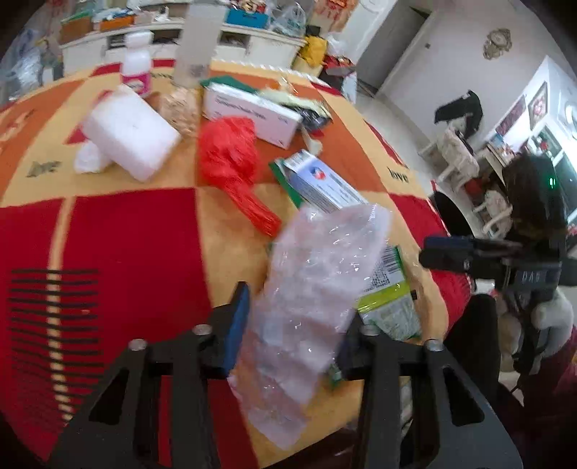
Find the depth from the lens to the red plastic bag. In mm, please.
166

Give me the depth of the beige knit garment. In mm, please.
No beige knit garment in this image

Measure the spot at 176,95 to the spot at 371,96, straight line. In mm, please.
3615

